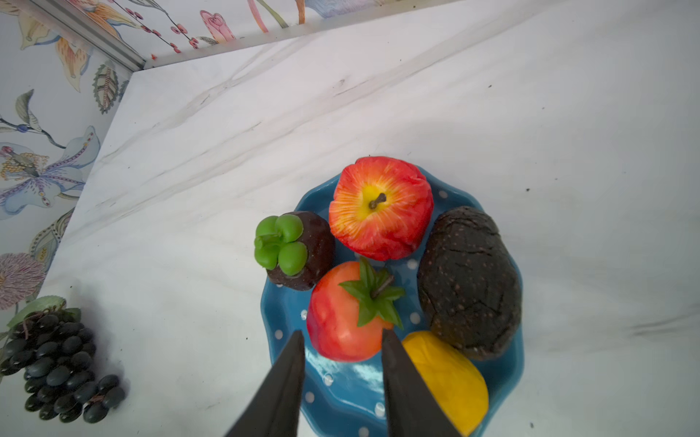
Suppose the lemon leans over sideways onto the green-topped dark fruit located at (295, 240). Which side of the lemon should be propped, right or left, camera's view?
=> Left
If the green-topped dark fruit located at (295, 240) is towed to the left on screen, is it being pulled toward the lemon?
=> No
